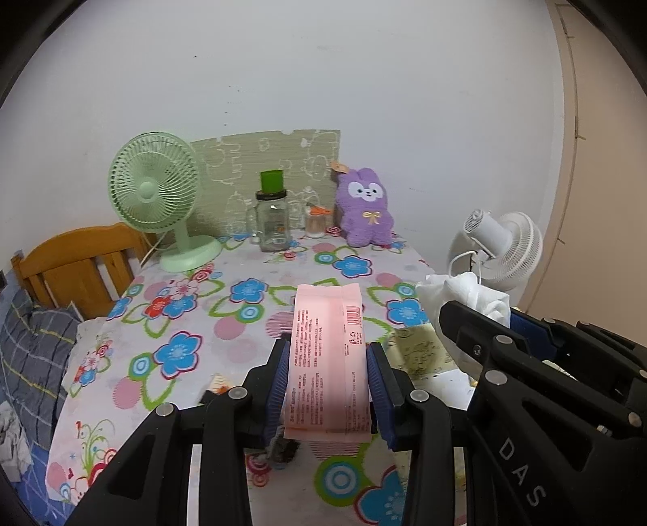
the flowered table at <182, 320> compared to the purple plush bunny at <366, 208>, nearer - the flowered table
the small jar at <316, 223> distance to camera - 62.6cm
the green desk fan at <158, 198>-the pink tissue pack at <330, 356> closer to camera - the pink tissue pack
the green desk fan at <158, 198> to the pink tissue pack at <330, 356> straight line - 45.7cm
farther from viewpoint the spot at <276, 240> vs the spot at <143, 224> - the spot at <276, 240>
